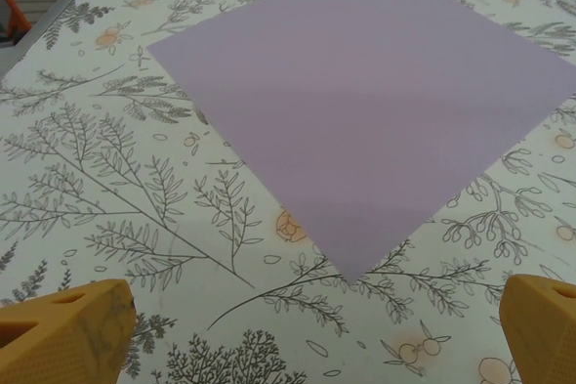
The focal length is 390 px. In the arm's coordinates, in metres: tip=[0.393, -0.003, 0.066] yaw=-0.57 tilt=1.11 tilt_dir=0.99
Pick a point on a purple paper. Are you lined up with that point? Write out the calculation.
Purple paper: pixel (367, 95)
Where the gripper would land if it went straight down: (315, 351)
Error right in the picture ≈ 0.031 m
Error up in the picture ≈ 0.133 m
Picture right, in the arm's axes = (cos(yaw), sin(yaw)) = (cos(-0.57), sin(-0.57)) = (0.842, -0.540)
Picture up, in the arm's axes = (-sin(yaw), cos(yaw)) = (0.540, 0.842)
Move = error right × picture right + error up × picture up = 0.031 × (0.842, -0.540) + 0.133 × (0.540, 0.842) = (0.098, 0.095) m
Goal = tip + move = (0.393, -0.003) + (0.098, 0.095) = (0.491, 0.092) m
Length of the move = √(0.098² + 0.095²) = 0.136 m
Lined up (within 0.02 m)? 0.136 ≥ 0.02, so no
